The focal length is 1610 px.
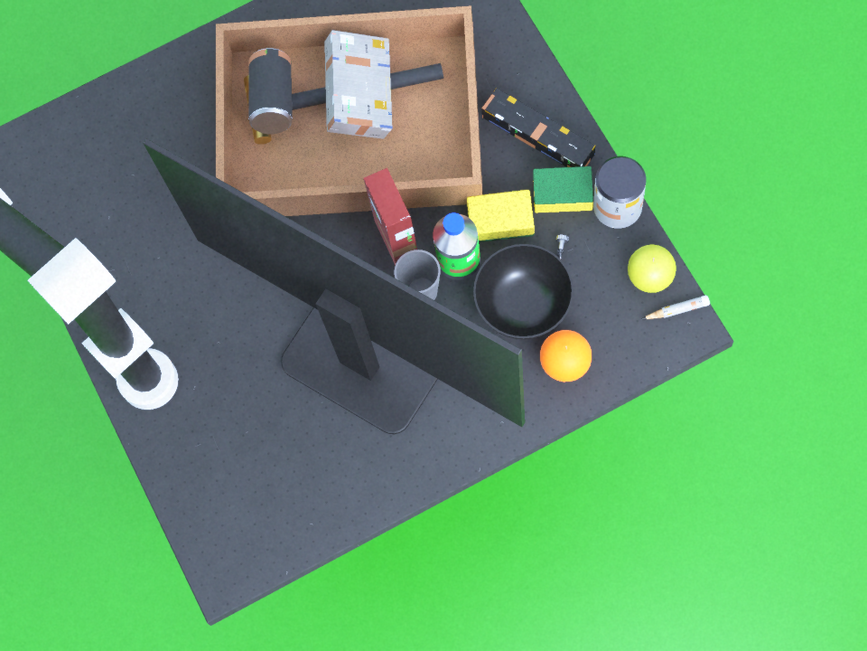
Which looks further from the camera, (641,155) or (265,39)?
(641,155)

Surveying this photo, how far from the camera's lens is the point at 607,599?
3.016 m

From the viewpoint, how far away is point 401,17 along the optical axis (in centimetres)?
250.2

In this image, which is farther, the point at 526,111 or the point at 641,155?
the point at 641,155

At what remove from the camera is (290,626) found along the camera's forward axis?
304.0 cm

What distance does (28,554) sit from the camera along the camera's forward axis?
3.116 metres

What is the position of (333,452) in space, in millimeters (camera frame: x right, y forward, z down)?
(-147, 2369, 186)

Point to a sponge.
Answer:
(563,189)

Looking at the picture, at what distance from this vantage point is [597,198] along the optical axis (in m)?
2.389

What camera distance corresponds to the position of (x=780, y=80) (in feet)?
10.908

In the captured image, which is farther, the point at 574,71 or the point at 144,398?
the point at 574,71

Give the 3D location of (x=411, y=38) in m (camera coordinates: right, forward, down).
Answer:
(-0.035, 2.566, -0.456)

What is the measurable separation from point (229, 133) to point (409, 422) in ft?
1.786

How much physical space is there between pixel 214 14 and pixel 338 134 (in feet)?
3.459

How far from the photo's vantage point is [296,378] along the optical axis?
239.9cm

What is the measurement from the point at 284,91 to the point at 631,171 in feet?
1.791

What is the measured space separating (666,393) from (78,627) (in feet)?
3.980

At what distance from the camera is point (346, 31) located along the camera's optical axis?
2534 millimetres

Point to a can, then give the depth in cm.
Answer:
[270,90], 245.8 cm
